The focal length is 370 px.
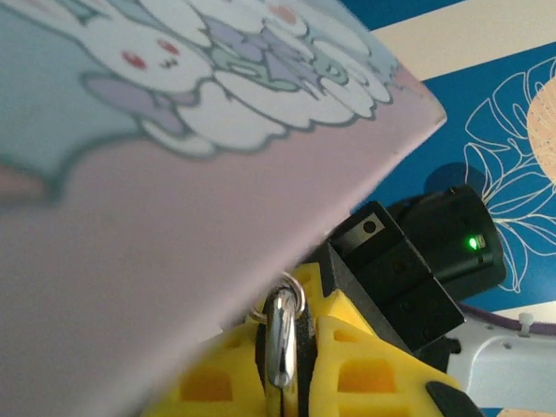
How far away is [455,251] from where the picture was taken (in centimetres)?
23.0

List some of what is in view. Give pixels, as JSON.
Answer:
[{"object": "silver shackle", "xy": [283, 332]}]

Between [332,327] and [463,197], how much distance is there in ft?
0.629

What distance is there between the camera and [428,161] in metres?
0.641

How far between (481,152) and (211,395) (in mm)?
683

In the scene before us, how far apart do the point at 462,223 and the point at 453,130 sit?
469 millimetres

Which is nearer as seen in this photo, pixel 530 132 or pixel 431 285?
pixel 431 285

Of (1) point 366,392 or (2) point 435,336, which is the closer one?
(1) point 366,392

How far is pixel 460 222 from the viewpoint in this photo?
23.3 centimetres

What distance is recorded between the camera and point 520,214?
24.51 inches

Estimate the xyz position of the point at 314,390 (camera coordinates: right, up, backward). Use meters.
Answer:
(0.006, -0.032, -0.064)

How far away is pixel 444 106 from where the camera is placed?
0.637 metres

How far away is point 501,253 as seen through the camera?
234mm

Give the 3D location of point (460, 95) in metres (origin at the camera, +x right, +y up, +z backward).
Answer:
(0.319, 0.197, -0.632)

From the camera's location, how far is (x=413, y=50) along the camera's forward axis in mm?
637

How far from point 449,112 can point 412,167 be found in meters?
0.116

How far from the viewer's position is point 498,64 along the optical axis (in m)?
0.621
